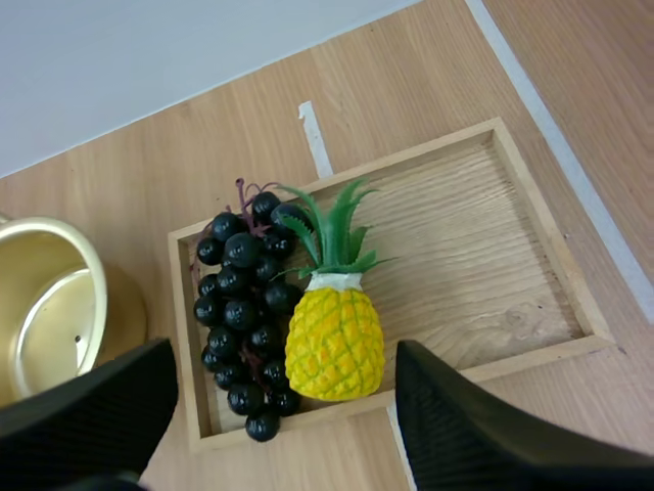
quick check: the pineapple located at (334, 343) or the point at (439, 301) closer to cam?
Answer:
the pineapple located at (334, 343)
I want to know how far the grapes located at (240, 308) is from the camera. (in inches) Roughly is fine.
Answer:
9 in
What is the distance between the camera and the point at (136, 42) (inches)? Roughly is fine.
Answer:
13 in
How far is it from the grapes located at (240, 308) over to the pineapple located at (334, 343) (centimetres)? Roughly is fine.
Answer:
6 cm
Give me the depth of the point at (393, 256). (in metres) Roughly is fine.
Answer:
0.28 m
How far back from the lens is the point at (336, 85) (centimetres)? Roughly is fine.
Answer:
34 cm
